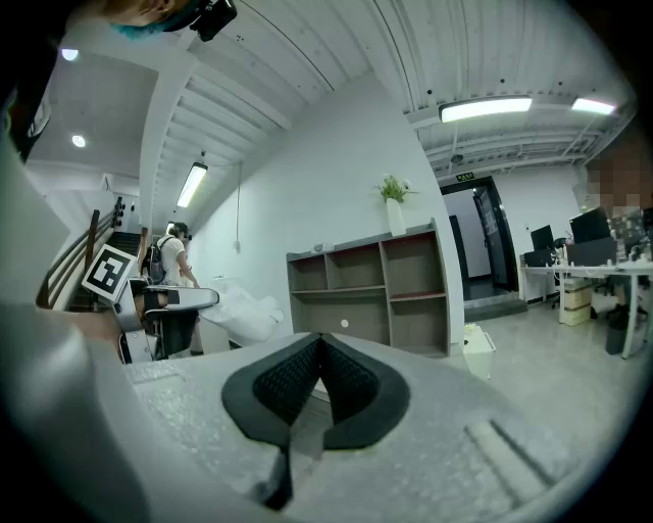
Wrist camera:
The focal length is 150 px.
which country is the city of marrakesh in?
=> marrakesh is in morocco.
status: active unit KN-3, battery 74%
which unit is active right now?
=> unit KN-3
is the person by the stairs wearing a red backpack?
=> no, the backpack they're wearing is dark, not red.
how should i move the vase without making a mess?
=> hold it upright around its body and move it slowly so it doesn't tip and the stems stay in.
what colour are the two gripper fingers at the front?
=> black
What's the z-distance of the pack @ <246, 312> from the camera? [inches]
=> approx. 8.1 in
